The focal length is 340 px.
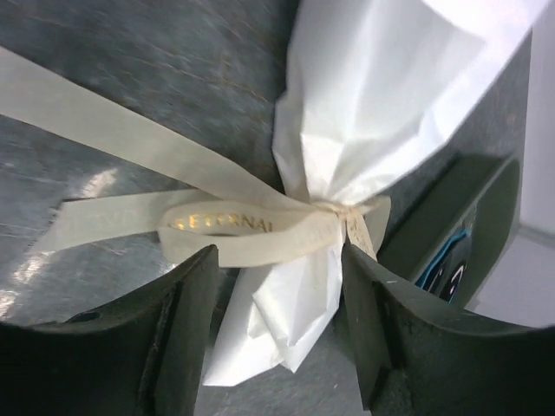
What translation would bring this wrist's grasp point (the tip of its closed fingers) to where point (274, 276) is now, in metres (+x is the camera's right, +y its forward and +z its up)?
(-0.003, 0.060, -0.023)

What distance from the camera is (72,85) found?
0.509ft

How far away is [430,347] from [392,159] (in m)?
0.18

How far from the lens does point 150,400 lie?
74mm

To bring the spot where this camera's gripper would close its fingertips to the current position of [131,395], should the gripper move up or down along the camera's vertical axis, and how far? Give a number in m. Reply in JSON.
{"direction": "down", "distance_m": 0.018}

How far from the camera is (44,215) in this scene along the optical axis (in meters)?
0.17

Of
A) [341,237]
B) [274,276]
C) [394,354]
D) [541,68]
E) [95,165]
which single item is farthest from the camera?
[541,68]

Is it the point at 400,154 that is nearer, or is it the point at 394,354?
the point at 394,354

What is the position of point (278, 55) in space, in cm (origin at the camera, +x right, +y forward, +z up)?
(-0.2, 21.9, 10.0)

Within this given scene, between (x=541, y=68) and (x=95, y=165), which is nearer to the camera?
(x=95, y=165)

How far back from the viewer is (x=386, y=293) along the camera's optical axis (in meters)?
0.09

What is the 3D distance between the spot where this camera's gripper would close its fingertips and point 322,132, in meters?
0.09

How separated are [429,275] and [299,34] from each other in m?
0.30

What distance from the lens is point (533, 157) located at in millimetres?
681

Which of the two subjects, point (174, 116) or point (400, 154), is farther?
point (400, 154)

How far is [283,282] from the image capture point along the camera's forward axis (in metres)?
0.22

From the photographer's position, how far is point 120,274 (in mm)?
207

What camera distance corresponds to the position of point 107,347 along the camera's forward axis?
0.06 m

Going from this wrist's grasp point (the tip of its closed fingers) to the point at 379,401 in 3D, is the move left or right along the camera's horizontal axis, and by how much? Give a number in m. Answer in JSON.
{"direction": "right", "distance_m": 0.028}

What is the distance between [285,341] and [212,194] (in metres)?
0.11

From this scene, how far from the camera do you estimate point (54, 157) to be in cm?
16.1

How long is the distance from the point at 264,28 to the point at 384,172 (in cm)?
12.0

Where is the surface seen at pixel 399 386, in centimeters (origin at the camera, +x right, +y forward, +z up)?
(2.7, 7.7, -4.1)

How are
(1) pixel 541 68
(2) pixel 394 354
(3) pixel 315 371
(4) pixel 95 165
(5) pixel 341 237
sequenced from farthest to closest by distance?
(1) pixel 541 68
(3) pixel 315 371
(5) pixel 341 237
(4) pixel 95 165
(2) pixel 394 354

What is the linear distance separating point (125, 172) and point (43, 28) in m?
0.07

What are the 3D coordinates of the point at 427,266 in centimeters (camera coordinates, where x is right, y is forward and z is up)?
(15.4, 36.0, -6.1)

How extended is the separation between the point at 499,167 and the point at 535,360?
16.92 inches
